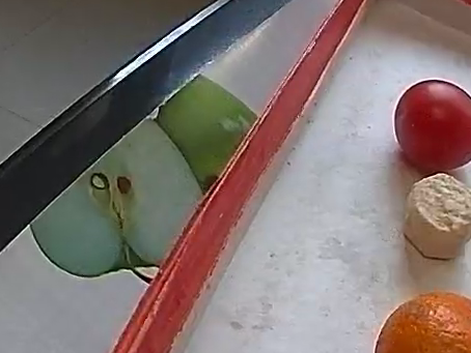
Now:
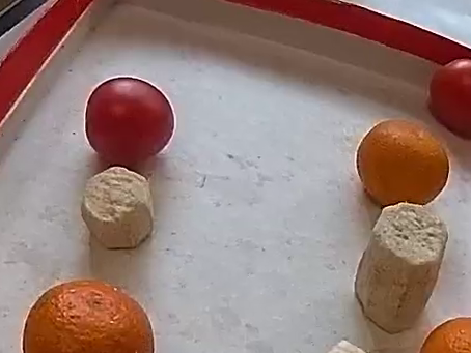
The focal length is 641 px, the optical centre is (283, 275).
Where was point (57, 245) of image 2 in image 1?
[373, 246]
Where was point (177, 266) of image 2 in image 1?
out of view
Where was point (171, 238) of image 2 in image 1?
out of view
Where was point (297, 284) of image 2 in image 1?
out of view
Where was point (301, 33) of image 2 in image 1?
out of view
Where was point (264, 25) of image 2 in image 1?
out of view
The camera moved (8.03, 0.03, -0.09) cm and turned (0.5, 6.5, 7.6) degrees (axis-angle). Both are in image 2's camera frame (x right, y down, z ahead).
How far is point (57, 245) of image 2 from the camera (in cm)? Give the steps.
In image 1: (373, 246)
Lens distortion: too large to triangulate
Estimated depth: about 20.7 cm
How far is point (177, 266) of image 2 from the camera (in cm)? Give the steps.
In image 1: out of view, so can't triangulate
Estimated depth: about 21.2 cm
